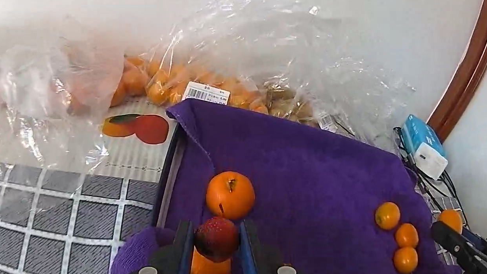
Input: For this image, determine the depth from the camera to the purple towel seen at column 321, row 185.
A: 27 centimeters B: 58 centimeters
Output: A
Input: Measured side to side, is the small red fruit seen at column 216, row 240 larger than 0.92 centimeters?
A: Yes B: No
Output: A
